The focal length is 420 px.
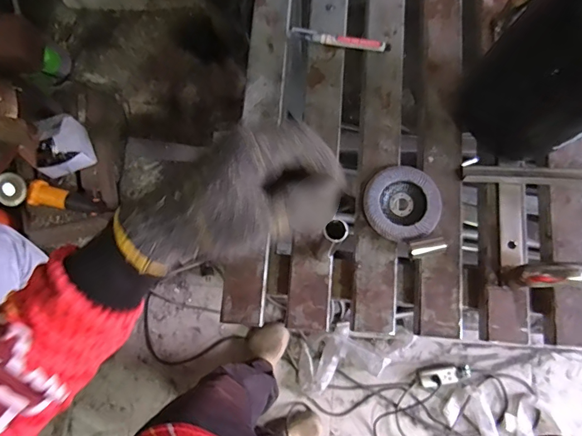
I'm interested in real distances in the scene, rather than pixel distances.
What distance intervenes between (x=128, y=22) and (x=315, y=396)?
1.33 meters

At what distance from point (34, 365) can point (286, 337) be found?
98.9 cm

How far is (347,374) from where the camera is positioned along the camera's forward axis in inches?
48.65

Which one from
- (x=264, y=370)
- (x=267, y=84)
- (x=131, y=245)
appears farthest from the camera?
(x=264, y=370)

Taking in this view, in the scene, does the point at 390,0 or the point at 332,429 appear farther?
the point at 332,429

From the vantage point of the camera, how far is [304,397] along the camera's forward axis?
4.009ft

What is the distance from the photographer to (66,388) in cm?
31.2

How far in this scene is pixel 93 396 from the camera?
1210 millimetres

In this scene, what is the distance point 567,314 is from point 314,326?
0.937ft

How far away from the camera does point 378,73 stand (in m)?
0.54

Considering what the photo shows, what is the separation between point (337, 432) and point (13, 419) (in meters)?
1.07

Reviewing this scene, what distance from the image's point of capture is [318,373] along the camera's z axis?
120.2 cm

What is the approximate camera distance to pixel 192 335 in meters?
1.26

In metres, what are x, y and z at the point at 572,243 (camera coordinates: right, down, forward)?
(0.327, 0.030, 0.493)

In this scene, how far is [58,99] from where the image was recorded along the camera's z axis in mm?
1244

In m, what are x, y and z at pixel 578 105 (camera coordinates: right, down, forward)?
(0.262, -0.103, 0.386)

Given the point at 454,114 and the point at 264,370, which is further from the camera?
the point at 264,370

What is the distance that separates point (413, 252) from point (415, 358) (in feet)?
2.87

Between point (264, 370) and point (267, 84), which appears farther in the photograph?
point (264, 370)

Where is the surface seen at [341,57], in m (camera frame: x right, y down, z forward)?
(0.065, -0.208, 0.548)

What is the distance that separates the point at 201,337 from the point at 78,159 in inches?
24.16

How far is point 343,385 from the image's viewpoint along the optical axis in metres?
1.23

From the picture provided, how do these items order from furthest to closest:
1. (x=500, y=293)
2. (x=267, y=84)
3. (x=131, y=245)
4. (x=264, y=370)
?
(x=264, y=370)
(x=267, y=84)
(x=500, y=293)
(x=131, y=245)
